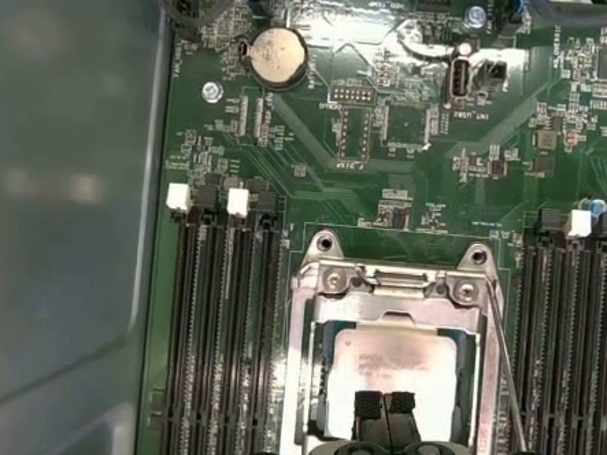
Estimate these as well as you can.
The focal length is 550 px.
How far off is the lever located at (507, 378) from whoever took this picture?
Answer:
19.0 centimetres
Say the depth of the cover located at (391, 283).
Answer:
19.0 centimetres
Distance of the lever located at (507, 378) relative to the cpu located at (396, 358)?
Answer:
4.1 centimetres
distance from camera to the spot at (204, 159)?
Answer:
20.3 centimetres
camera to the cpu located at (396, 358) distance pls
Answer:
18.8 centimetres
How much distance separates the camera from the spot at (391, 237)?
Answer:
19.6 centimetres
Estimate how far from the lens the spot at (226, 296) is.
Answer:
20.1 centimetres
